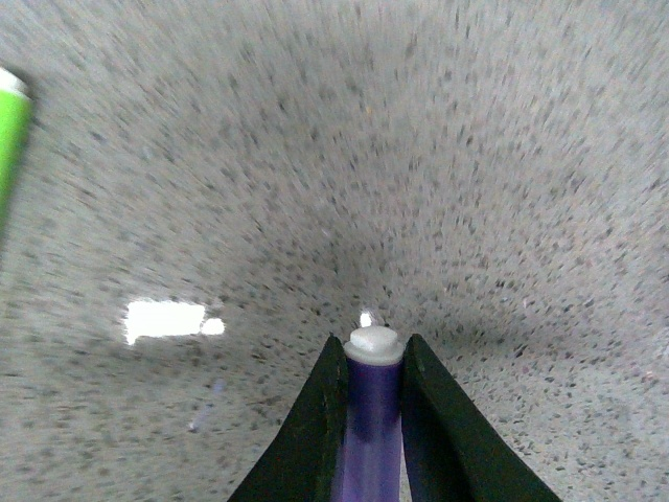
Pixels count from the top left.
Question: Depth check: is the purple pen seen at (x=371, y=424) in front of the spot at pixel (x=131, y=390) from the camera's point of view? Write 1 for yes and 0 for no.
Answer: 1

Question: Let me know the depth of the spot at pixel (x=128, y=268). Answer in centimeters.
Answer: 12.3 cm.

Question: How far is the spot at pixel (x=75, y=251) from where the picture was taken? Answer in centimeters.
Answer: 12.0 cm.

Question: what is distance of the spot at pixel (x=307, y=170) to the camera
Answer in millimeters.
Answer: 131 mm.

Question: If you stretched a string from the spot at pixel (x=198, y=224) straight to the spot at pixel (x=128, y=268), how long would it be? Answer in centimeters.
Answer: 2.4 cm.

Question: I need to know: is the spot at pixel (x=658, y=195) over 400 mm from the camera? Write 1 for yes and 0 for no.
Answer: 0

